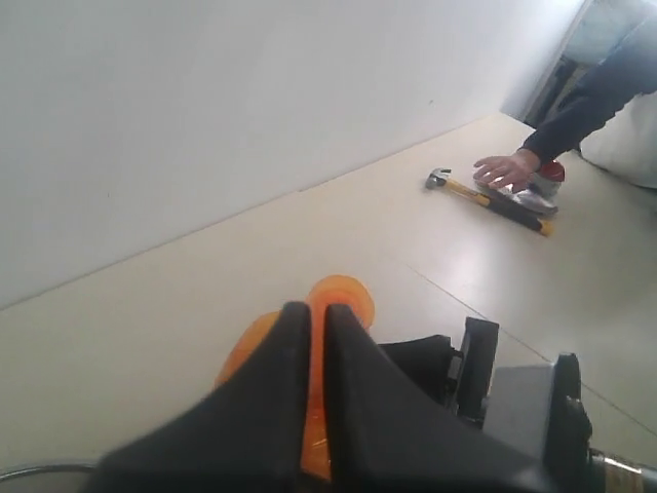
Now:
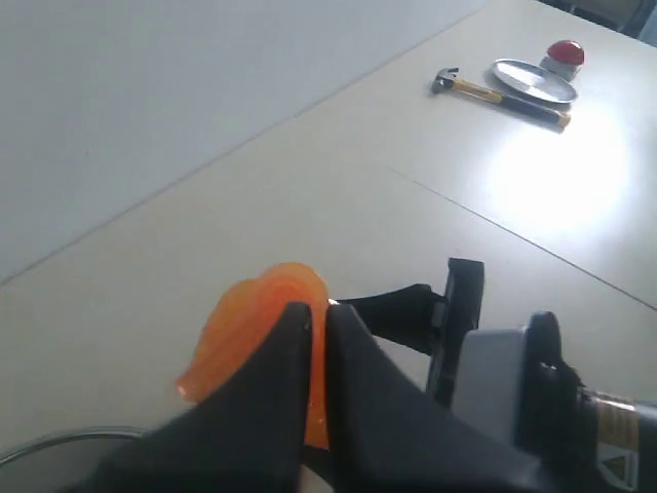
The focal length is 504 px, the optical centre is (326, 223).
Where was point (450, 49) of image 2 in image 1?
[443, 153]
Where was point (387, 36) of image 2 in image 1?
[390, 131]
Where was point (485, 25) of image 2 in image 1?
[475, 137]
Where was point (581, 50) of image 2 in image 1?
[561, 169]
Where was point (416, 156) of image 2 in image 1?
[409, 242]
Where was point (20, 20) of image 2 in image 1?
[78, 56]
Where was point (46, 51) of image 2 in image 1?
[94, 89]
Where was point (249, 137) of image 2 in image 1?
[254, 201]
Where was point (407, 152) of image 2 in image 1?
[400, 237]
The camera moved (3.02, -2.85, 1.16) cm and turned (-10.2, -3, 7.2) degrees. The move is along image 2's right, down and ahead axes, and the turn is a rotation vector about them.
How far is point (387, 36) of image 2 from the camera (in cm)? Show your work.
In image 1: (390, 131)
Lens distortion: small
Corrected for the turn = (390, 131) rotated by (10.2, 3, -7.2) degrees = (402, 24)
Shift in x = 402 - 387 = 15 px
Pixels from centre = 402 - 326 = 76 px
Depth = (focal length * move right - pixels from centre * move ahead) / shift = (504 * 3.02 - 76 * 1.16) / 15 = (1522.08 - 88.16) / 15 = 1433.92 / 15 = 95.6 cm
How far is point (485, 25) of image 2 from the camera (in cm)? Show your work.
In image 1: (475, 137)
Lens distortion: small
Corrected for the turn = (475, 137) rotated by (10.2, 3, -7.2) degrees = (494, 17)
Shift in x = 494 - 485 = 9 px, too small to triangulate
Depth ~ 130.2 cm
